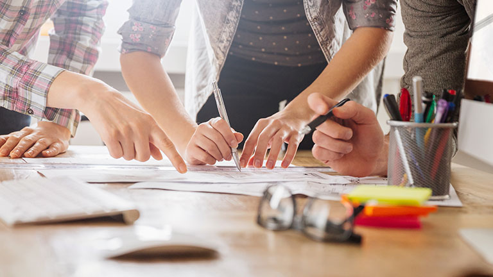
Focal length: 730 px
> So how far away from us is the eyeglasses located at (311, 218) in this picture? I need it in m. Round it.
about 0.73 meters
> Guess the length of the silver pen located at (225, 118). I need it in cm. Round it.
about 15 centimeters
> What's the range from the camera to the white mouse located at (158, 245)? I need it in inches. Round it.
about 26 inches
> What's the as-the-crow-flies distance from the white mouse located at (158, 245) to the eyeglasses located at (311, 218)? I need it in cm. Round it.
about 16 centimeters
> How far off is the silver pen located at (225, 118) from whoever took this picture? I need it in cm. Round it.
about 114 centimeters
